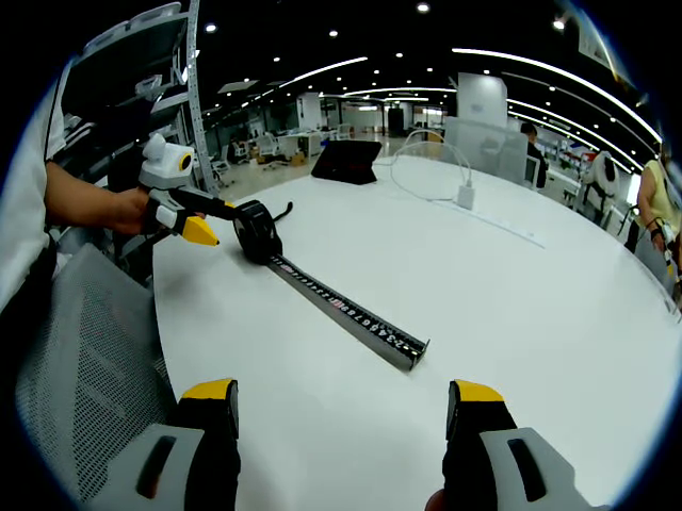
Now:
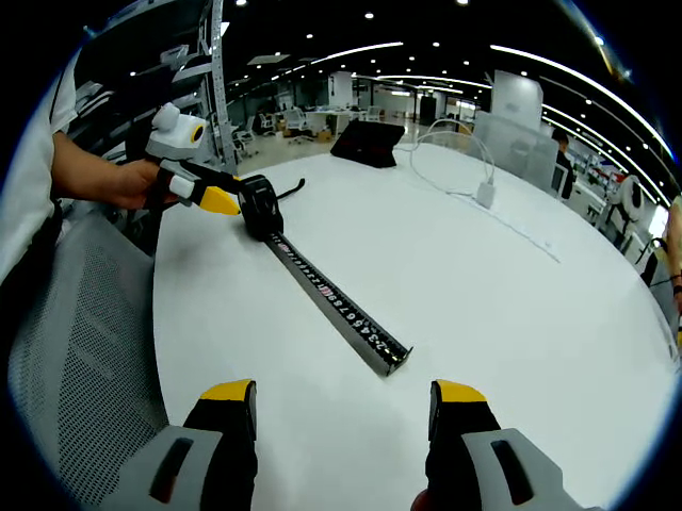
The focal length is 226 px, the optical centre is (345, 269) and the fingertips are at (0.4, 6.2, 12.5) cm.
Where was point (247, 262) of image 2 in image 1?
[250, 285]
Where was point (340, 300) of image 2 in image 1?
[353, 310]
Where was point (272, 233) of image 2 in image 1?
[272, 256]
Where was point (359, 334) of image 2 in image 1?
[378, 337]
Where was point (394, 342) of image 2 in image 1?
[411, 338]
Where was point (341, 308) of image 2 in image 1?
[355, 316]
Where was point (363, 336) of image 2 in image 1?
[382, 338]
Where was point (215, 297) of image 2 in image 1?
[225, 321]
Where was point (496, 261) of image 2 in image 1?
[486, 256]
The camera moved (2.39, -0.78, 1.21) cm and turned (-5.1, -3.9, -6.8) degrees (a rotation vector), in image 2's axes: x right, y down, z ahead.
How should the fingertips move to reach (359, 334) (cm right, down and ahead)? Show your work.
Same point in image 1: (378, 337)
Lens distortion: small
With the camera's turn undone = (378, 337) rotated by (5.1, 3.9, 6.8) degrees = (386, 320)
Disparity in x = 386 − 359 = 27 px
Pixels from centre = 386 − 345 = 41 px
Depth = (focal length × move right − pixels from centre × move ahead) ÷ disparity = (226 × 2.39 − 41 × 1.21) ÷ 27 = (540.14 − 49.61) ÷ 27 = 490.53 ÷ 27 = 18.2 cm
Right of the camera ≈ 1.2 cm
Down from the camera ≈ 5.4 cm
Offset = (right, down, depth) − fingertips = (1.2, 5.4, 18.2) − (0.4, 6.2, 12.5) = (0.8, -0.8, 5.7) cm
Would the fingertips close on that exact spot? no
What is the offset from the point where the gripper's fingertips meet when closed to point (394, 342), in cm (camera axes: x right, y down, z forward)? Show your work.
Same point in image 1: (411, 338)
Lens distortion: small
With the camera's turn undone = (411, 338) rotated by (5.1, 3.9, 6.8) degrees = (419, 326)
Disparity in x = 419 − 394 = 25 px
Pixels from centre = 419 − 345 = 74 px
Depth = (focal length × move right − pixels from centre × move ahead) ÷ disparity = (226 × 2.39 − 74 × 1.21) ÷ 25 = (540.14 − 89.54) ÷ 25 = 450.6 ÷ 25 = 18.0 cm
Right of the camera ≈ 4.1 cm
Down from the camera ≈ 6.1 cm
Offset = (right, down, depth) − fingertips = (4.1, 6.1, 18.0) − (0.4, 6.2, 12.5) = (3.7, -0.1, 5.5) cm
Would the fingertips close on that exact spot? no
